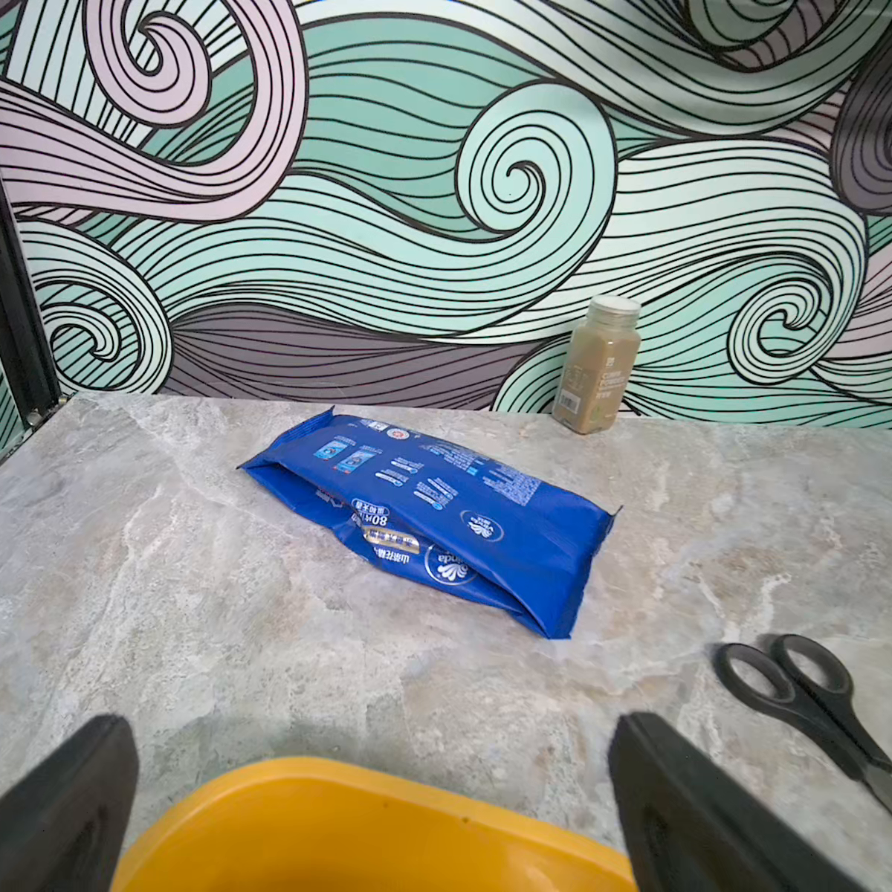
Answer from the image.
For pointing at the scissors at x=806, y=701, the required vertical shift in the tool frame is down.
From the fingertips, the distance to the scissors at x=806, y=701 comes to 10.3 inches.
